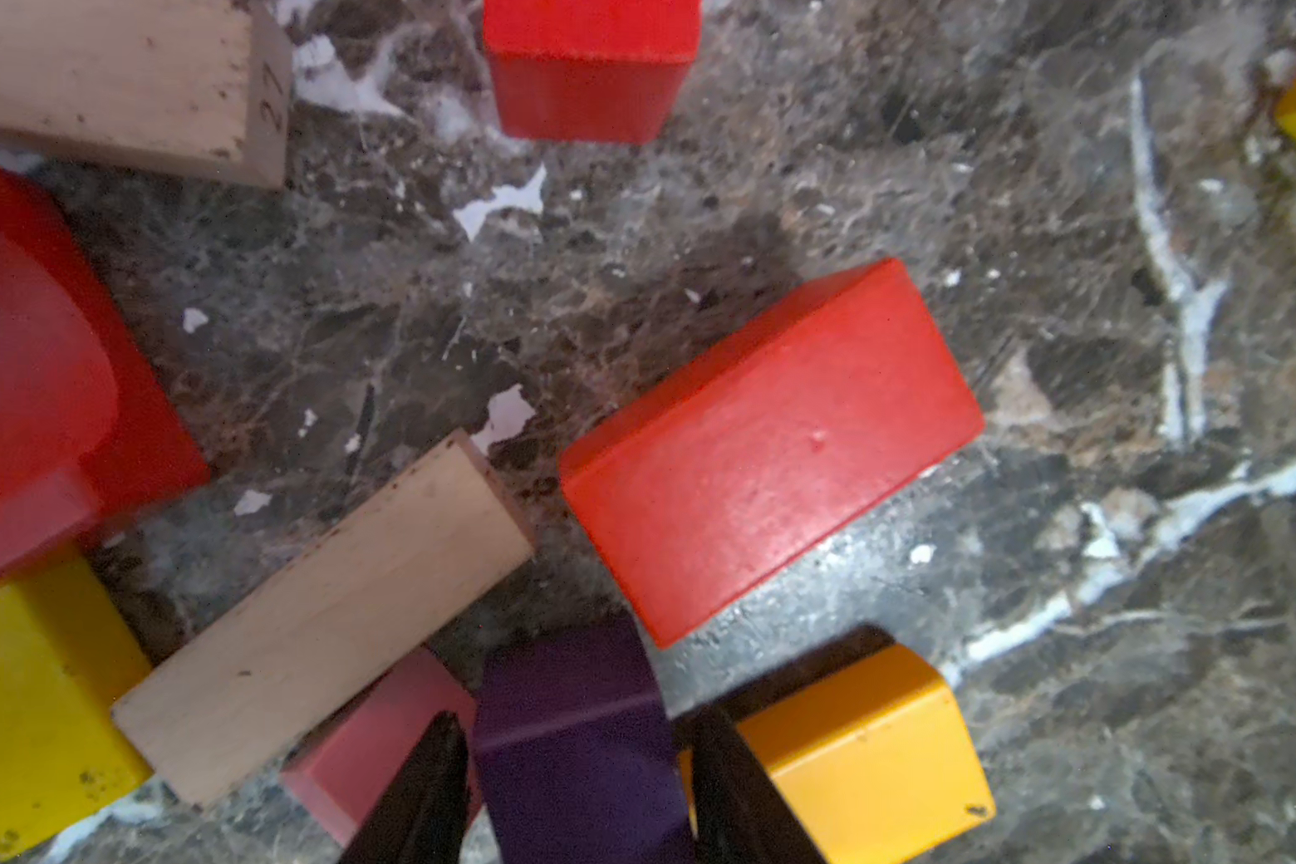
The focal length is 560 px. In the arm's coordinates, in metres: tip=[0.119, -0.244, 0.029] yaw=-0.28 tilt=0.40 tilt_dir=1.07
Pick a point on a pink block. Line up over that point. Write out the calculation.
Pink block: at (348, 761)
Going straight down, the gripper lands at: (576, 739)
Offset right in the image ≈ -0.038 m
Offset up in the image ≈ -0.005 m
Image right, in the arm's axes = (cos(yaw), sin(yaw)) = (cos(-0.28), sin(-0.28)) = (0.961, -0.276)
Image up, in the arm's axes = (-sin(yaw), cos(yaw)) = (0.276, 0.961)
Move = offset right × image right + offset up × image up = -0.038 × (0.961, -0.276) + (-0.005) × (0.276, 0.961) = (-0.038, 0.006) m
New position = tip + move = (0.119, -0.244) + (-0.038, 0.006) = (0.081, -0.238) m
Distance to move = √((-0.038)² + 0.006²) = 0.038 m
Lined up before the move (within 0.02 m)? 0.038 ≥ 0.02, so no
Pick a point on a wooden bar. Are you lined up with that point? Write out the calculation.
Wooden bar: at (431, 543)
Going straight down, the gripper lands at: (576, 739)
Offset right in the image ≈ -0.024 m
Offset up in the image ≈ 0.030 m
Image right, in the arm's axes = (cos(yaw), sin(yaw)) = (cos(-0.28), sin(-0.28)) = (0.961, -0.276)
Image up, in the arm's axes = (-sin(yaw), cos(yaw)) = (0.276, 0.961)
Move = offset right × image right + offset up × image up = -0.024 × (0.961, -0.276) + 0.030 × (0.276, 0.961) = (-0.015, 0.035) m
New position = tip + move = (0.119, -0.244) + (-0.015, 0.035) = (0.104, -0.209) m
Distance to move = √((-0.015)² + 0.035²) = 0.038 m
Lined up (within 0.02 m)? 0.038 ≥ 0.02, so no
